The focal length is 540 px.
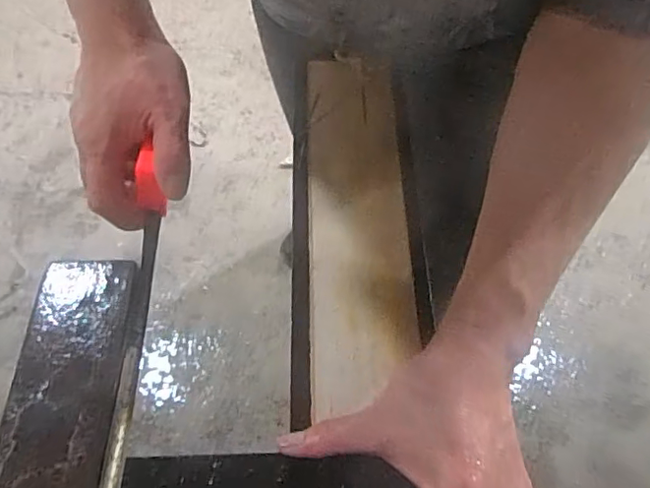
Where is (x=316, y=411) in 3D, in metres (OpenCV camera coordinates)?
(-0.005, 0.102, 0.330)

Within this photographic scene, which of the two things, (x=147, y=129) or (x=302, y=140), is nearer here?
(x=147, y=129)

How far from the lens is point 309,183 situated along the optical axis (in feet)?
1.385

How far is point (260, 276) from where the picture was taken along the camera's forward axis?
1224mm

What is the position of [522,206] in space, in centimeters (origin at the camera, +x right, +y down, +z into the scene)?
(11.5, -2.2, 31.0)

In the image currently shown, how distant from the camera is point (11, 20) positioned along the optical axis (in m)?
1.655

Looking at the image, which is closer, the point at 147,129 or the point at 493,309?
the point at 493,309

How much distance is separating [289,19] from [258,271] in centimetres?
90.5

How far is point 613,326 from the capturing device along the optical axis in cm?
117.0

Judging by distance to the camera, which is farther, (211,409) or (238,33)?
(238,33)

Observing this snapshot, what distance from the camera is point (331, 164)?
0.432m

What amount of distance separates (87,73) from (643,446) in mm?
1147

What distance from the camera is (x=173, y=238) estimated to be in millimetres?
1251

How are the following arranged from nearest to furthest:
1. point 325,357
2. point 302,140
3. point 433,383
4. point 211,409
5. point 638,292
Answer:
point 433,383 < point 325,357 < point 302,140 < point 211,409 < point 638,292

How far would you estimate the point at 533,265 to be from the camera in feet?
0.975

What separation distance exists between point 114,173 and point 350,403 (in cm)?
21.5

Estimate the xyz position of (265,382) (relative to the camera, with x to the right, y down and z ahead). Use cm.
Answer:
(-11.9, 27.7, 109.7)

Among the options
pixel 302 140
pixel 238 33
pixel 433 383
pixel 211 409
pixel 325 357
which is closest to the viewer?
pixel 433 383

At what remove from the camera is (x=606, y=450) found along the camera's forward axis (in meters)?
1.040

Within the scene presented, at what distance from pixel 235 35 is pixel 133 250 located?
752 mm

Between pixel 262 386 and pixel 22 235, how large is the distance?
667 millimetres

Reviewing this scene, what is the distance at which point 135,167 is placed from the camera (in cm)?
36.3

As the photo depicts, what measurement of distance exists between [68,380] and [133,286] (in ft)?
0.222
